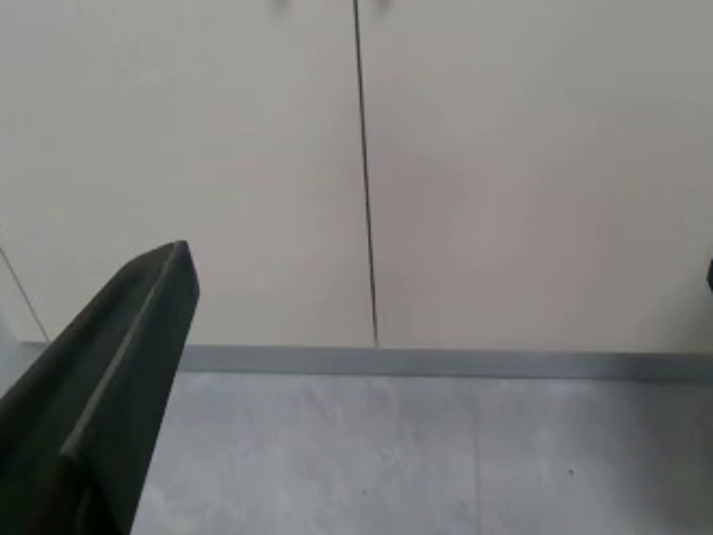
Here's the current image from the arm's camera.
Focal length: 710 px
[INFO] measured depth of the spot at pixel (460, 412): 93.8 cm.
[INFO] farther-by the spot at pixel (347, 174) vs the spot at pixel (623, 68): 9.7 cm.
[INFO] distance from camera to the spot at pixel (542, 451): 88.3 cm.
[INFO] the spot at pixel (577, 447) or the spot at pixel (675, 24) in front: The spot at pixel (675, 24).
